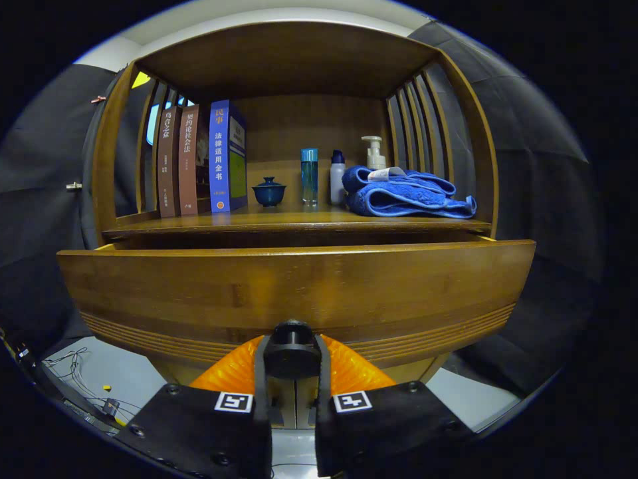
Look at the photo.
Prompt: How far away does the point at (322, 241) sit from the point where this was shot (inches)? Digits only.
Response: 9

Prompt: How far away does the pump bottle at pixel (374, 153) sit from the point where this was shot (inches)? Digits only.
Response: 18

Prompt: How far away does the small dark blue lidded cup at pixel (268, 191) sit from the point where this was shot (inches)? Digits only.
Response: 17

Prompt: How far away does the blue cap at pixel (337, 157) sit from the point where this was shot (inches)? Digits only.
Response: 18

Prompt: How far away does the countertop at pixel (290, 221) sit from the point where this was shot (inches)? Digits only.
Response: 9

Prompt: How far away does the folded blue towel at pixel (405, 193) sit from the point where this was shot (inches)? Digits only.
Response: 10

